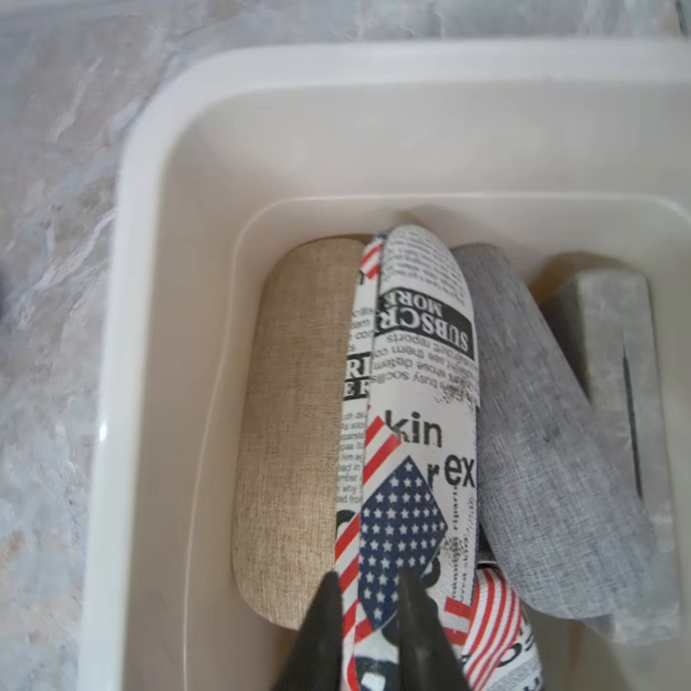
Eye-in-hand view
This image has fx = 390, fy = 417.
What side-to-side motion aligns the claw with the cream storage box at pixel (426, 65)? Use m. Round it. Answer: Around 0.02 metres to the right.
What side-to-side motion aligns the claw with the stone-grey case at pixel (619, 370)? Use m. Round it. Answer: Around 0.12 metres to the right.
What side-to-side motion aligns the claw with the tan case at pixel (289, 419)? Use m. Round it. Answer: Around 0.03 metres to the left.
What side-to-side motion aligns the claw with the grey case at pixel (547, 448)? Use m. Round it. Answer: Around 0.08 metres to the right.
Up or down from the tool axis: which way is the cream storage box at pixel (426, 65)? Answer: Move up.
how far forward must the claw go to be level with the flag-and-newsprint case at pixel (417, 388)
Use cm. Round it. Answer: Still 5 centimetres.
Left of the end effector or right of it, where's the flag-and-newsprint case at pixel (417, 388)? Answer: Right, as far as I can tell.
